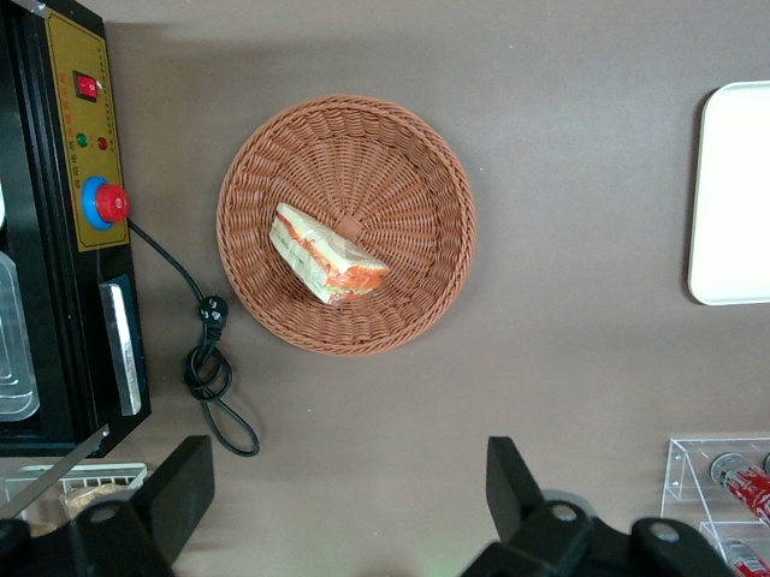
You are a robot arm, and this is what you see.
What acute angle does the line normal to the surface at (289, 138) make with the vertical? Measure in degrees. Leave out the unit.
60

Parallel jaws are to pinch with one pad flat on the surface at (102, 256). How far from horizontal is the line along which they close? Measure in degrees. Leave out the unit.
2

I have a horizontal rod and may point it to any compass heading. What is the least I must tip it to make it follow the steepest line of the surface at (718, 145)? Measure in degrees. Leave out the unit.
1

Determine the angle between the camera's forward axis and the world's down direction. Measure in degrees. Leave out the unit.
11

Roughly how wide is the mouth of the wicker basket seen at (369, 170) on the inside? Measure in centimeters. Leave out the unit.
27.3

